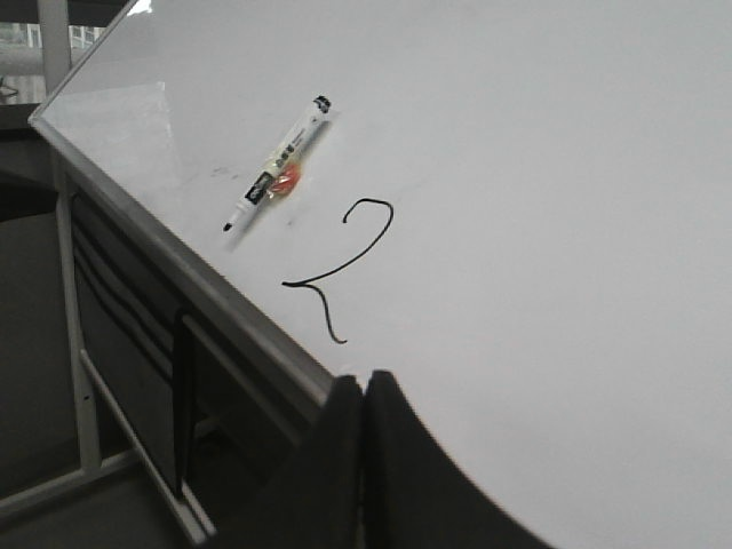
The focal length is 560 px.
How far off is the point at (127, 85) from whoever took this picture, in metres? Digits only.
0.734
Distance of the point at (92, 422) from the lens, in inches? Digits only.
46.6
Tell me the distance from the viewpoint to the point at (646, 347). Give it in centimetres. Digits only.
27.8
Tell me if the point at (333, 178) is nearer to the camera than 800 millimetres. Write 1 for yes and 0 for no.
1
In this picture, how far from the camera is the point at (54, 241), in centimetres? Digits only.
100.4
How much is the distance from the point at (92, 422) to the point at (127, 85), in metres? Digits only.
0.771
